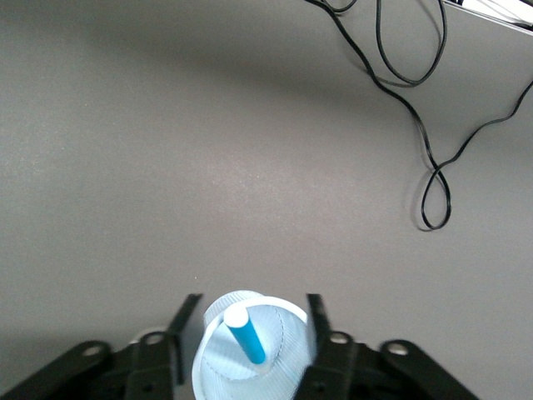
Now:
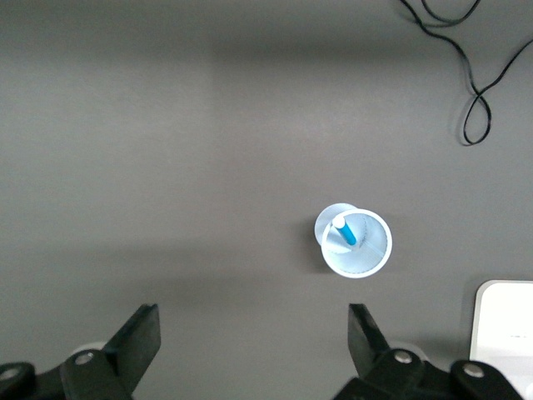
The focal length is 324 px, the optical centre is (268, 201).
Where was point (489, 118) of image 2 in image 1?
[448, 200]
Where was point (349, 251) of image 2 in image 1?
[251, 376]
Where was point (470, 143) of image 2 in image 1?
[429, 228]
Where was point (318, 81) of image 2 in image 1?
[239, 110]
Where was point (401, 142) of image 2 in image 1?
[343, 212]
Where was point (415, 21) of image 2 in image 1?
[366, 70]
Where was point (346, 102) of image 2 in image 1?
[273, 145]
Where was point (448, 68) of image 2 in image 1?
[402, 131]
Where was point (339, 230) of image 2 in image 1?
[235, 332]
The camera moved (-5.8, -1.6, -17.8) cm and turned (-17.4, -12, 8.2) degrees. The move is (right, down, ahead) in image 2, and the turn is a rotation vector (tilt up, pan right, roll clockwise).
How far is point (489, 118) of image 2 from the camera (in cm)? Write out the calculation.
Match in image 1: (448, 200)
Lens distortion: small
With the camera's turn undone = (448, 200) rotated by (17.4, 12, -8.2) degrees = (557, 51)
Shift in x = 557 − 489 = 68 px
Pixels from centre = 557 − 268 = 289 px
Depth = (focal length × move right − pixels from centre × move ahead) / shift = (324 × (-5.8) − 289 × (-17.8)) / 68 = (-1879.2 − (-5144.2)) / 68 = 3265 / 68 = 48.0 cm
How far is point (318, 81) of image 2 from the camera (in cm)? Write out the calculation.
Match in image 1: (239, 110)
Lens distortion: small
With the camera's turn undone = (239, 110) rotated by (17.4, 12, -8.2) degrees = (286, -9)
Shift in y = -9 − 81 = -90 px
Pixels from centre = -9 − 201 = -210 px
Depth = (focal length × move down − pixels from centre × move ahead) / shift = (324 × (-1.6) − (-210) × (-17.8)) / (-90) = (-518.4 − 3738) / (-90) = -4256.4 / (-90) = 47.3 cm
